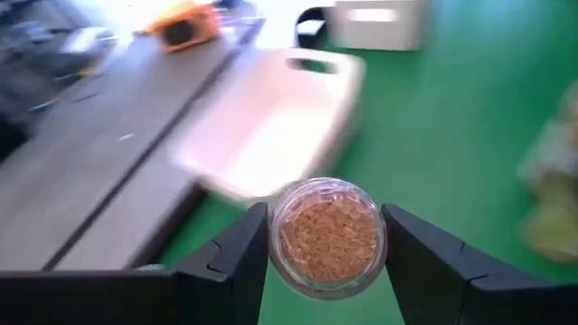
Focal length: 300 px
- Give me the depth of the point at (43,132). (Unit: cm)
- I'd say 221.8 centimeters.
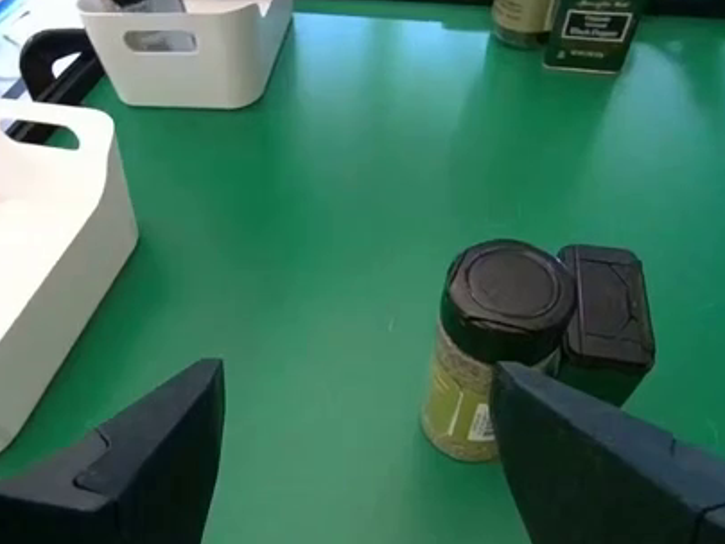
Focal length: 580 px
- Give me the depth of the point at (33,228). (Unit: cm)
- I'd say 36.5 centimeters.
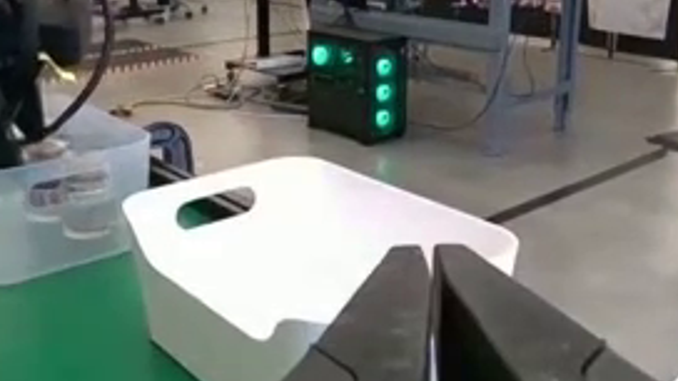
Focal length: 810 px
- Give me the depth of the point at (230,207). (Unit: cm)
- I'd say 53.1 centimeters.
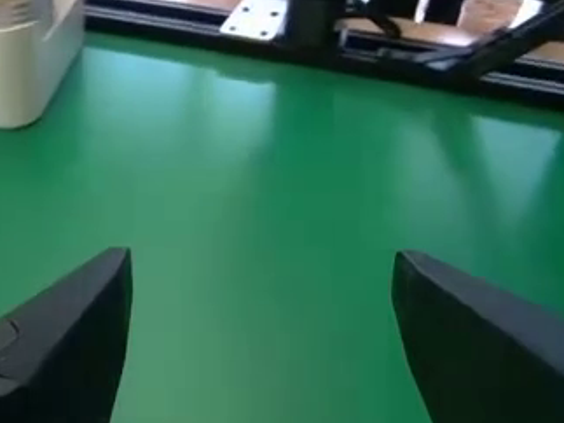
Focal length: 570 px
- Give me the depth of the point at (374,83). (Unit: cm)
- I'd say 52.6 centimeters.
